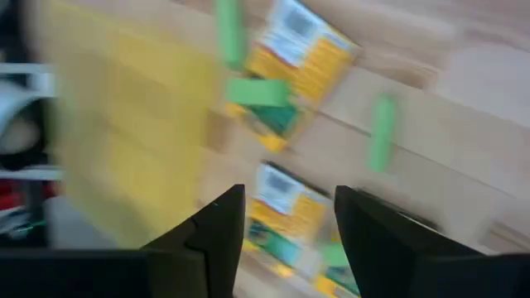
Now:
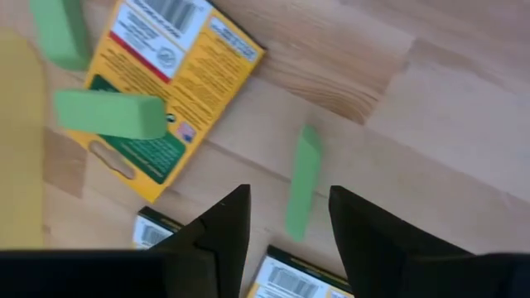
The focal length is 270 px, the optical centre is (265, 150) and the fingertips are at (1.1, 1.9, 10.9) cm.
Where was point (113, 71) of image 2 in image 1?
[261, 66]
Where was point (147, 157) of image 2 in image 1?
[278, 121]
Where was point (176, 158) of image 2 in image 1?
[298, 121]
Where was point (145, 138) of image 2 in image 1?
[279, 106]
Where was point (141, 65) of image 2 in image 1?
[279, 62]
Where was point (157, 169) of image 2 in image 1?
[284, 129]
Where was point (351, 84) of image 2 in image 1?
[417, 63]
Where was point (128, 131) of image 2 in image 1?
[270, 101]
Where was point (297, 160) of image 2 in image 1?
[378, 119]
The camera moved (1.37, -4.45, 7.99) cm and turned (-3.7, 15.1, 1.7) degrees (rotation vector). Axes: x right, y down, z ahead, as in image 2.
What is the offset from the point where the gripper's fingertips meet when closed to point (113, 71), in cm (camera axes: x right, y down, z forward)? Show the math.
Same point in image 1: (261, 66)
Lens distortion: small
With the camera's turn undone = (261, 66) rotated by (3.7, -15.1, -1.7) degrees = (184, 44)
Parallax in x = 184 - 113 = 71 px
Pixels from centre = 184 - 265 = -81 px
Depth = (focal length × move right - pixels from centre × move ahead) / parallax = (270 × 1.37 - (-81) × 7.99) / 71 = (369.9 - (-647.19)) / 71 = 1017.09 / 71 = 14.3 cm
Right of the camera = (x - centre x) × depth / focal length = (113 - 265) × 14.3 / 270 = -8.1 cm
Down from the camera = (y - centre y) × depth / focal length = (71 - 150) × 14.3 / 270 = -4.2 cm
Offset = (right, down, depth) - fingertips = (-8.1, -4.2, 14.3) - (1.1, 1.9, 10.9) = (-9.2, -6.1, 3.4) cm
Would closing now pinch that exact spot? no
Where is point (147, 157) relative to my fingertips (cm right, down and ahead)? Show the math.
Same point in image 1: (278, 121)
Lens distortion: small
With the camera's turn undone = (278, 121) rotated by (3.7, -15.1, -1.7) degrees = (205, 103)
Parallax in x = 205 - 147 = 58 px
Pixels from centre = 205 - 265 = -60 px
Depth = (focal length × move right - pixels from centre × move ahead) / parallax = (270 × 1.37 - (-60) × 7.99) / 58 = (369.9 - (-479.4)) / 58 = 849.3 / 58 = 14.6 cm
Right of the camera = (x - centre x) × depth / focal length = (147 - 265) × 14.6 / 270 = -6.4 cm
Down from the camera = (y - centre y) × depth / focal length = (157 - 150) × 14.6 / 270 = 0.4 cm
Offset = (right, down, depth) - fingertips = (-6.4, 0.4, 14.6) - (1.1, 1.9, 10.9) = (-7.5, -1.5, 3.7) cm
Would closing now pinch that exact spot? no
